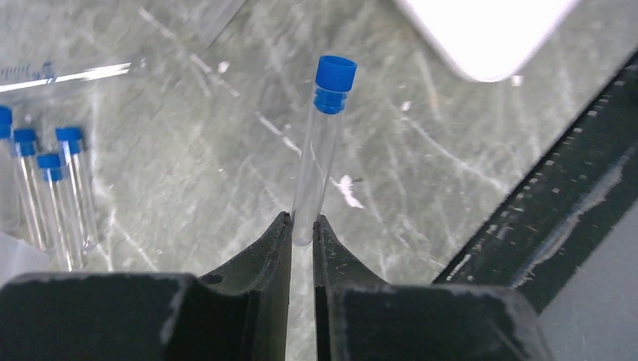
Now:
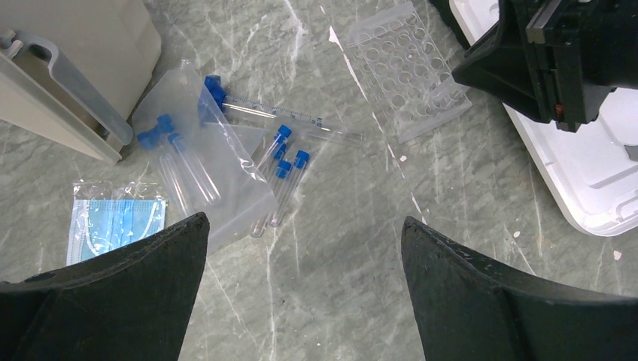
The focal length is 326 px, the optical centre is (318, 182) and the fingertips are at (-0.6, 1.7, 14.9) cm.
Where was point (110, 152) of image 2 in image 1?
out of view
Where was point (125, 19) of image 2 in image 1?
out of view
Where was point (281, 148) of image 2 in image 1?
[21, 140]
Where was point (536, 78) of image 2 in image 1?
out of view
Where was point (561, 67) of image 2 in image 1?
out of view
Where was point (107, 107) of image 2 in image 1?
out of view
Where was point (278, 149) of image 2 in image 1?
[18, 144]
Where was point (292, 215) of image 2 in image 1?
[110, 218]
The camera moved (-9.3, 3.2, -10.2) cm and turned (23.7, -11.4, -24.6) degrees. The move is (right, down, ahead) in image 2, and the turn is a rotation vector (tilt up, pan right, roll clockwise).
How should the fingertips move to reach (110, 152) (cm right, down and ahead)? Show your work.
Same point in image 1: out of view, so can't triangulate
Estimated depth ≈ 30.8 cm
Right of the camera ≈ -19.9 cm
Down from the camera ≈ -2.9 cm
From the fingertips = (right, down, depth) − fingertips = (-19.9, -2.9, 30.8) − (-0.6, 1.7, 14.9) = (-19.3, -4.6, 15.9) cm
Would the fingertips close on that exact spot? no
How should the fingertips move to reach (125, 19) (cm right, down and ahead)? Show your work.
Same point in image 1: out of view, so can't triangulate
Estimated depth ≈ 28.5 cm
Right of the camera ≈ -17.1 cm
Down from the camera ≈ -14.5 cm
From the fingertips = (right, down, depth) − fingertips = (-17.1, -14.5, 28.5) − (-0.6, 1.7, 14.9) = (-16.5, -16.2, 13.6) cm
Would the fingertips close on that exact spot? no
